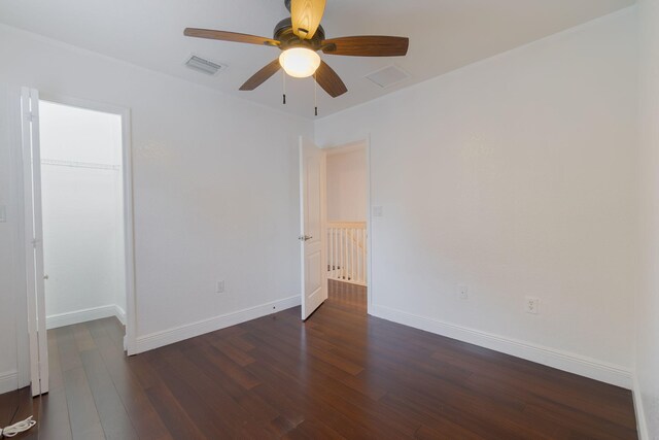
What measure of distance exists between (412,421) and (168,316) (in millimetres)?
2290

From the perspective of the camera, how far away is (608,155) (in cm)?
198

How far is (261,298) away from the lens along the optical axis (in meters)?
3.45

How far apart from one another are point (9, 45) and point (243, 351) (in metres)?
2.86

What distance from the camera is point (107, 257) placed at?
351 centimetres

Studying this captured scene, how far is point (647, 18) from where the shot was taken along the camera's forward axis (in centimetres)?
154

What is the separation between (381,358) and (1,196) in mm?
3048

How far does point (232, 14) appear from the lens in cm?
188

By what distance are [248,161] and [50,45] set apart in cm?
176

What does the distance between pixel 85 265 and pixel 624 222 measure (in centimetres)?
510

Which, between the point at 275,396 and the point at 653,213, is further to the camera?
the point at 275,396

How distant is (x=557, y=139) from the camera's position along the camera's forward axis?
2.17 metres

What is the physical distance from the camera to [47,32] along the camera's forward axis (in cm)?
204

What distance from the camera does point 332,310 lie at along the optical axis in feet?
11.9

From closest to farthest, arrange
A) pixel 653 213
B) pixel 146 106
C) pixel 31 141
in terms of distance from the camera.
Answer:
pixel 653 213, pixel 31 141, pixel 146 106

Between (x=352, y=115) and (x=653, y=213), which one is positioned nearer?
(x=653, y=213)

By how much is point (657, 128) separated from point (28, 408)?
375cm

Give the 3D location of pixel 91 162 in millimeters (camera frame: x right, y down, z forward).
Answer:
(-2839, -687, 3402)

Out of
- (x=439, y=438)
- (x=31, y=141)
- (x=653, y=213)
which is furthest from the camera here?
(x=31, y=141)

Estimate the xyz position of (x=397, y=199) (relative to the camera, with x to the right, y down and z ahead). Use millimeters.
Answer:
(756, -227, 3154)

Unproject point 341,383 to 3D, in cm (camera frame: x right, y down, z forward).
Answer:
(8, 117, 205)

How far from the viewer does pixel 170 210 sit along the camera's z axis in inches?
108

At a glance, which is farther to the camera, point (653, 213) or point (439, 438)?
point (439, 438)
